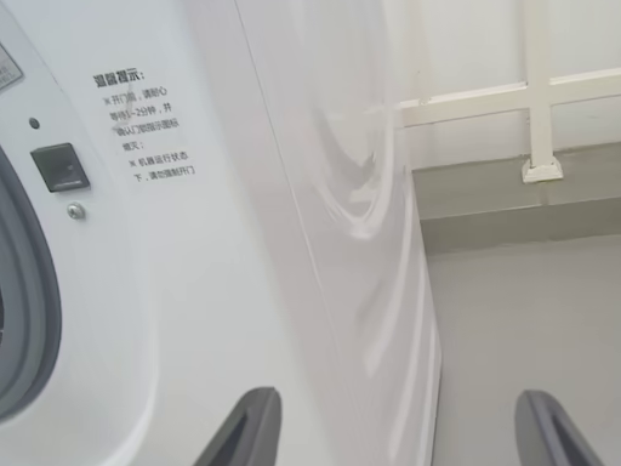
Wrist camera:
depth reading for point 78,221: 0.33 m
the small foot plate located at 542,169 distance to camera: 1.14 m
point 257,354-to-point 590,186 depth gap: 0.76 m
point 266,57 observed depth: 0.31 m
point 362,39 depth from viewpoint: 0.53 m
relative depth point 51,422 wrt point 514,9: -0.69 m
